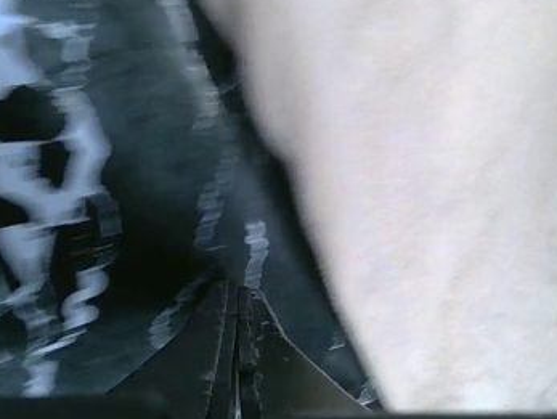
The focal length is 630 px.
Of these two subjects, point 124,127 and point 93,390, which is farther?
point 124,127

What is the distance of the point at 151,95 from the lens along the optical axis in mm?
125

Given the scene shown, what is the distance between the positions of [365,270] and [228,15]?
7.9cm

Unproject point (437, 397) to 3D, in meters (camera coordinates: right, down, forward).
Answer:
(0.053, 0.063, 0.210)

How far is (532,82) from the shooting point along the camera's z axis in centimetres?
18.8

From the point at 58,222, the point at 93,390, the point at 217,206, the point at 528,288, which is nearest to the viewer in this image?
the point at 93,390

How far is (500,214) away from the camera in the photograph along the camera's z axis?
20.0 cm

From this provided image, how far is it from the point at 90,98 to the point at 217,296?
0.168 feet

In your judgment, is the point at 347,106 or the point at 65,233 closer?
the point at 65,233

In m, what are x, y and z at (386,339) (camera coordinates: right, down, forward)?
(0.031, 0.038, 0.185)

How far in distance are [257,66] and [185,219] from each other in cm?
3.7

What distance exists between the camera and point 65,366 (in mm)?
133

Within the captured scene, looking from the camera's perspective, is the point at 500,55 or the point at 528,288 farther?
the point at 528,288

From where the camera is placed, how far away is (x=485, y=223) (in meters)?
0.197

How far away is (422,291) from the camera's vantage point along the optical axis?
0.188 meters

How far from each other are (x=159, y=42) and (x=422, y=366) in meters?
0.132

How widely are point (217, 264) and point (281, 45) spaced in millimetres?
52

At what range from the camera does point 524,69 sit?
18.3cm

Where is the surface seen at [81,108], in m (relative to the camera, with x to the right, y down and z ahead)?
(-0.038, -0.019, 0.118)

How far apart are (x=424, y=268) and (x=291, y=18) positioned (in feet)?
0.286

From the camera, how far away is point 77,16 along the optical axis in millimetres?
112

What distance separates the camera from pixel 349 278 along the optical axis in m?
0.169

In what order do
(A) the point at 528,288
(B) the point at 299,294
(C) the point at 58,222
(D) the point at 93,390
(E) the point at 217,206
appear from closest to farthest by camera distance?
(D) the point at 93,390 < (C) the point at 58,222 < (E) the point at 217,206 < (B) the point at 299,294 < (A) the point at 528,288
